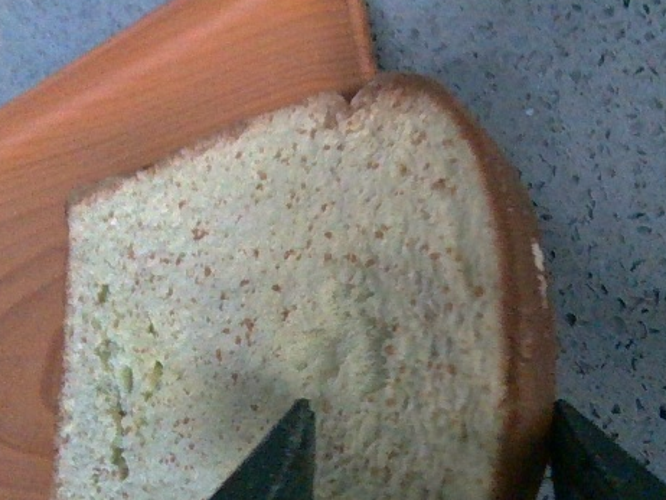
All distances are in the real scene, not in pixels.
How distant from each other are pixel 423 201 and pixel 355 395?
0.037 m

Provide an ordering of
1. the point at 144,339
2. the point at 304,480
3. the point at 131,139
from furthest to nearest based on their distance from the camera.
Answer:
the point at 131,139 → the point at 144,339 → the point at 304,480

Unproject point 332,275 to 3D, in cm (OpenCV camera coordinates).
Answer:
(0.0, 0.5, 11.1)

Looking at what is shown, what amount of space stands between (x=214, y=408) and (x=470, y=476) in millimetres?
61

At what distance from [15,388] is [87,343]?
3.19 inches

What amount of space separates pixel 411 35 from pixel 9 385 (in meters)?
0.183

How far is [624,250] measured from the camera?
0.115 meters

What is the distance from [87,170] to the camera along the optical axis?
0.213 metres

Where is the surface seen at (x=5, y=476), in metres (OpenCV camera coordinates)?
(-0.115, 0.080, 0.206)

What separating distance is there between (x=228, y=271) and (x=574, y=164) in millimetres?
80

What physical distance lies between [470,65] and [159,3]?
0.422ft

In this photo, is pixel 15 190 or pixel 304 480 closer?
pixel 304 480

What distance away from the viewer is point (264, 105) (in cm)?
17.5

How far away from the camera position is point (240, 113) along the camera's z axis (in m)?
0.179

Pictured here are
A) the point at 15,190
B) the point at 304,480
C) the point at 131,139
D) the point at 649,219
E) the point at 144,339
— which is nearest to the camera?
the point at 304,480

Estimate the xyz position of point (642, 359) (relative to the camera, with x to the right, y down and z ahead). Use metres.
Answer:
(0.062, 0.022, 0.109)

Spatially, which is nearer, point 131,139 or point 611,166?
point 611,166

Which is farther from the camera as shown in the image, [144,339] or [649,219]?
[144,339]

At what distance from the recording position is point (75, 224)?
0.165 meters

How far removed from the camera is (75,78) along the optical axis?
0.713 feet

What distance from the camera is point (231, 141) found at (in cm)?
13.6

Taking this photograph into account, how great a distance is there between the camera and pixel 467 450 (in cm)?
8.7

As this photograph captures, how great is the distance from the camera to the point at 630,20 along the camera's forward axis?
0.126m
